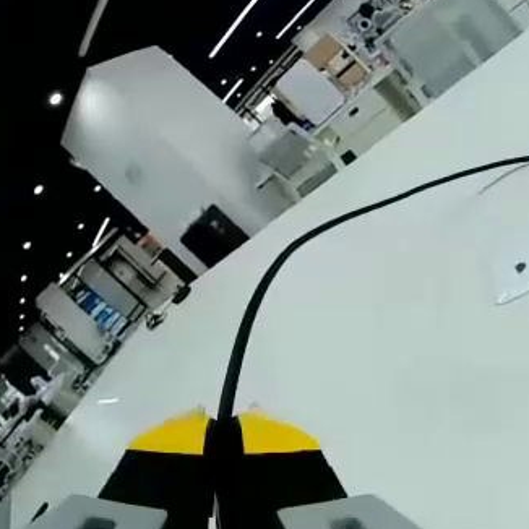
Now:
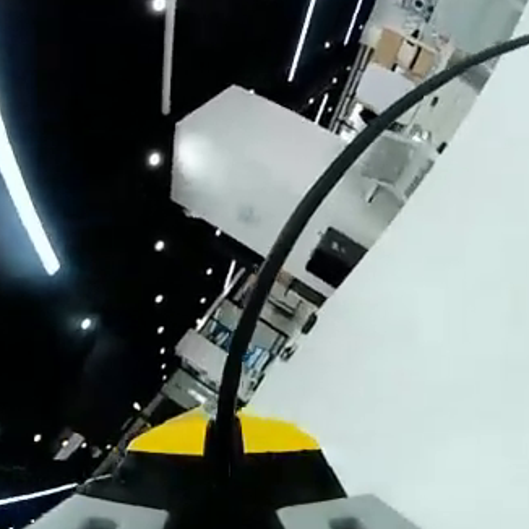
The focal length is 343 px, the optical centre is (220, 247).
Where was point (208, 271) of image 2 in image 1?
[80, 226]
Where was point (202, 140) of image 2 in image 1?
[108, 91]
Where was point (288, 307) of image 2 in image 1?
[150, 276]
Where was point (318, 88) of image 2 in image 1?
[235, 71]
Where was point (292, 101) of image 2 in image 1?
[206, 76]
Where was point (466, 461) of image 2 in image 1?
[416, 458]
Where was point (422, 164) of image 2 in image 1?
[322, 167]
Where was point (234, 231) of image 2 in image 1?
[115, 189]
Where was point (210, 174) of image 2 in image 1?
[106, 127]
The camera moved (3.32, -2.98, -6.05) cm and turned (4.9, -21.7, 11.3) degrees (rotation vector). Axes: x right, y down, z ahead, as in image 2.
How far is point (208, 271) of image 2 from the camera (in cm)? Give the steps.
Match in image 1: (80, 226)
Lens distortion: too large to triangulate
Estimated depth ≈ 583.1 cm
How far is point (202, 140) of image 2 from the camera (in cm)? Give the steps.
Match in image 1: (108, 91)
Lens distortion: too large to triangulate
Estimated depth ≈ 294.5 cm
